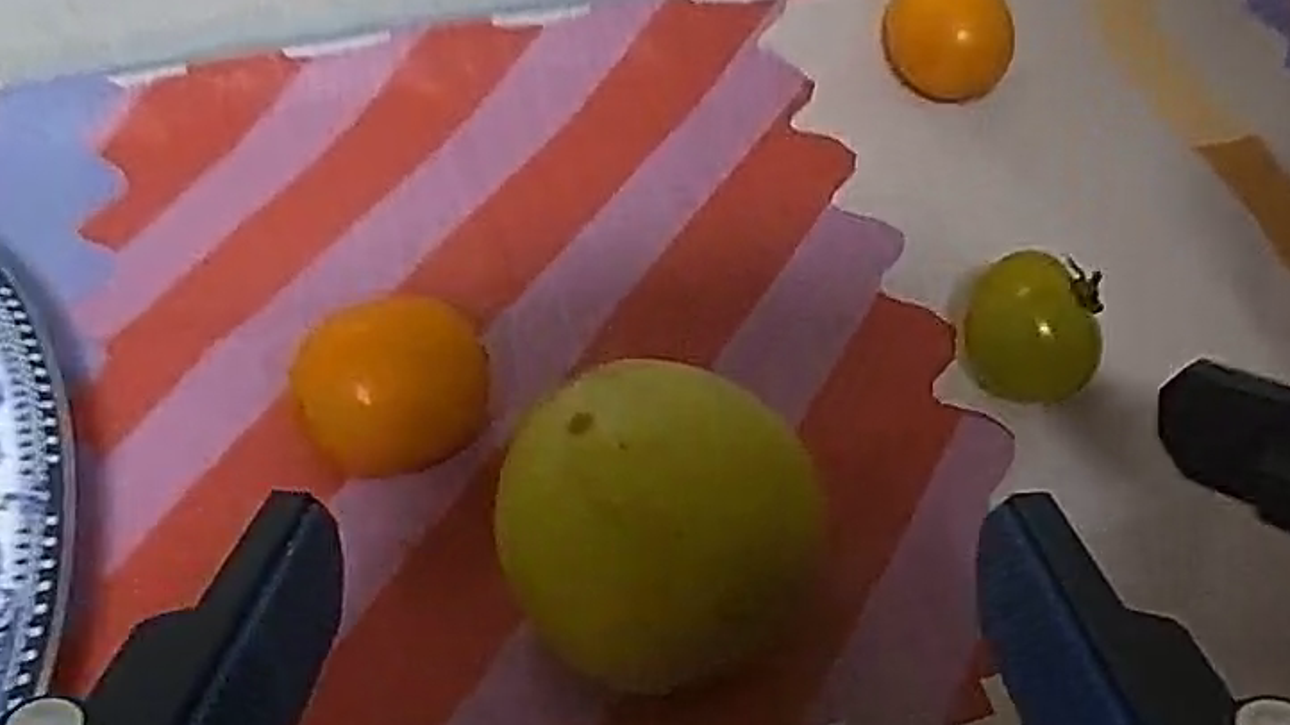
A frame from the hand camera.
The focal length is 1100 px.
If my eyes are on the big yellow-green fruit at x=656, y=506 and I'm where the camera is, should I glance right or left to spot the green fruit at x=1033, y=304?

Right

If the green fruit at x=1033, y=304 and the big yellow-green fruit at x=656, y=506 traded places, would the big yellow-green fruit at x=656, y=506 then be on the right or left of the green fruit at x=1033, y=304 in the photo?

Right

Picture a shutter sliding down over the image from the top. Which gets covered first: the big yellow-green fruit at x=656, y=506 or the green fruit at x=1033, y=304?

The green fruit

